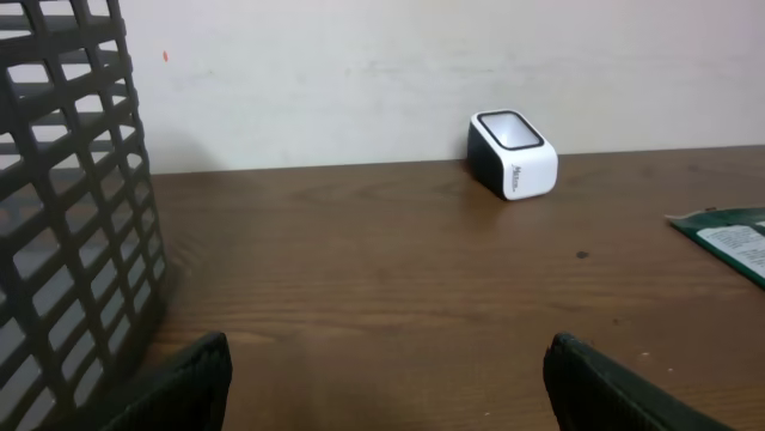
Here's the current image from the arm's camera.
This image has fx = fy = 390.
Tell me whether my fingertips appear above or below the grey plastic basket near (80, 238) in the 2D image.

In the 2D image, the fingertips are below the grey plastic basket near (80, 238).

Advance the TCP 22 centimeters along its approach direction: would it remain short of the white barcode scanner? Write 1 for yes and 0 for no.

1

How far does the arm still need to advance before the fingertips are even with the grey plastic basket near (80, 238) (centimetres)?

Estimated 10.8 centimeters.

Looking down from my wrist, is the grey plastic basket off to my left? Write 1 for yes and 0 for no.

1

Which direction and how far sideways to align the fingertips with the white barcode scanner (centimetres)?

I'd say 15.9 centimeters to the right.

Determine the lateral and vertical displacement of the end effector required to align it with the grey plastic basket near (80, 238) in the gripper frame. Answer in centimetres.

The gripper should go 16.3 centimeters to the left and 3.0 centimeters down.

